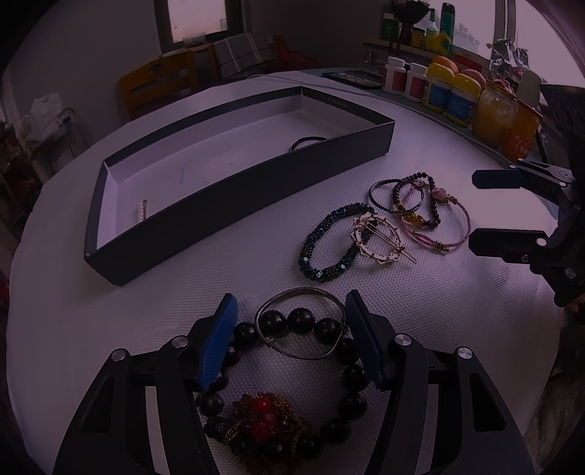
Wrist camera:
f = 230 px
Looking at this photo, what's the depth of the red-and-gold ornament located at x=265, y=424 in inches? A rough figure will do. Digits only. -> 3
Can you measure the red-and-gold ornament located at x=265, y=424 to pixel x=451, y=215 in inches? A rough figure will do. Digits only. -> 8
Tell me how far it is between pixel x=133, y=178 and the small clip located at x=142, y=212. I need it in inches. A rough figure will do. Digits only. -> 4
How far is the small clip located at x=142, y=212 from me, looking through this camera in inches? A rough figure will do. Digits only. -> 7
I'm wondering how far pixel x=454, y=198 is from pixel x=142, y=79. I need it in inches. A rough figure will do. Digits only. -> 52
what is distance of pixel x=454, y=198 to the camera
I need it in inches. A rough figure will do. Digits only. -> 7
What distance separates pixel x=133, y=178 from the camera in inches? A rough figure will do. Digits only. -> 9
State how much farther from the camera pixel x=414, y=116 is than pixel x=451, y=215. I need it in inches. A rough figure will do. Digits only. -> 6
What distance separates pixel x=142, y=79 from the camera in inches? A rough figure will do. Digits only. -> 28
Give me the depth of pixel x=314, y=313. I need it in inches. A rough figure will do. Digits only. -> 5
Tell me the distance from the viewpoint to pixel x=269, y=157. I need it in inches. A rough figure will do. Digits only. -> 9
